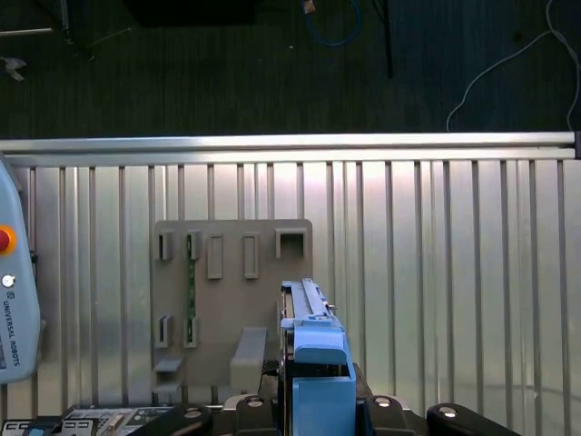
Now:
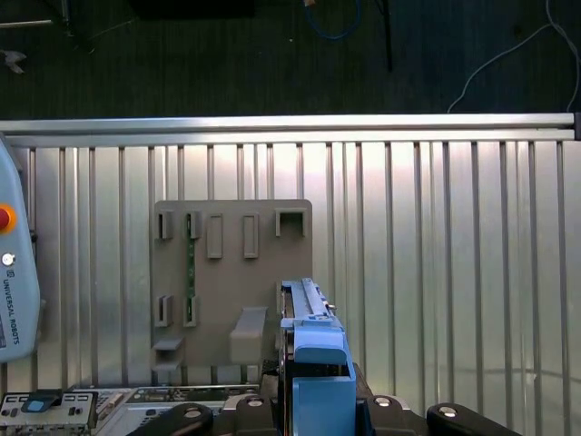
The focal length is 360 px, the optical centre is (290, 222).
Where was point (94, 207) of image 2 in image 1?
[95, 227]
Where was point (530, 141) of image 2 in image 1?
[531, 160]
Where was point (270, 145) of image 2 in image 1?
[270, 165]
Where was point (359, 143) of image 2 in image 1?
[360, 162]
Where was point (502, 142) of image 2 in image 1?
[503, 161]
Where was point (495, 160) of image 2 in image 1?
[495, 179]
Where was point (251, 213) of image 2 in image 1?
[252, 234]
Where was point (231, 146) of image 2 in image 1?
[232, 166]
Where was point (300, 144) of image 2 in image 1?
[300, 164]
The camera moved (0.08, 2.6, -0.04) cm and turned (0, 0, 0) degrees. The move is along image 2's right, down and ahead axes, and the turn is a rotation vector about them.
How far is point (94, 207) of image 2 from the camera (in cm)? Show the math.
Match in image 1: (95, 227)
Lens distortion: small
Corrected for the turn = (95, 227) rotated by (0, 0, 0) degrees = (95, 227)
Parallax in y = 227 - 207 = 20 px
Pixels from centre = 227 - 222 = 5 px
Depth = (focal length * move down - pixels from centre * move ahead) / parallax = (360 * 2.6 - 5 * (-0.04)) / 20 = (936 - (-0.2)) / 20 = 936.2 / 20 = 46.8 cm
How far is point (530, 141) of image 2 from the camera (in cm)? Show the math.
Match in image 1: (531, 160)
Lens distortion: small
Corrected for the turn = (531, 160) rotated by (0, 0, 0) degrees = (531, 160)
Parallax in y = 160 - 141 = 19 px
Pixels from centre = 160 - 222 = -62 px
Depth = (focal length * move down - pixels from centre * move ahead) / parallax = (360 * 2.6 - (-62) * (-0.04)) / 19 = (936 - 2.48) / 19 = 933.52 / 19 = 49.1 cm
